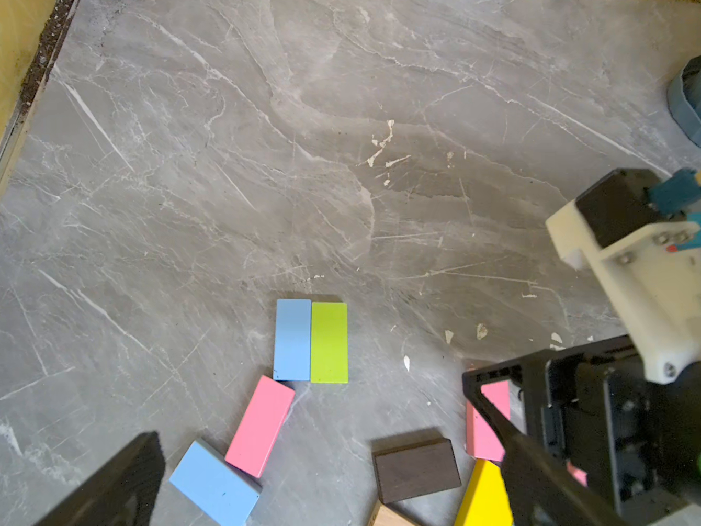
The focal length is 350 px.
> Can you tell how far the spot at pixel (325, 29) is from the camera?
41.0cm
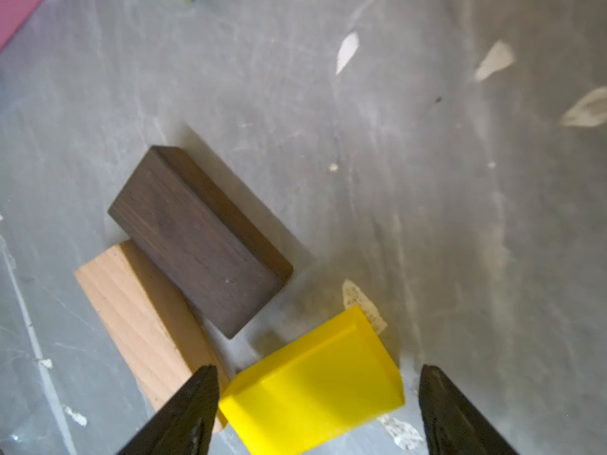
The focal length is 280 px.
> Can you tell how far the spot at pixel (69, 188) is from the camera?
11.6cm
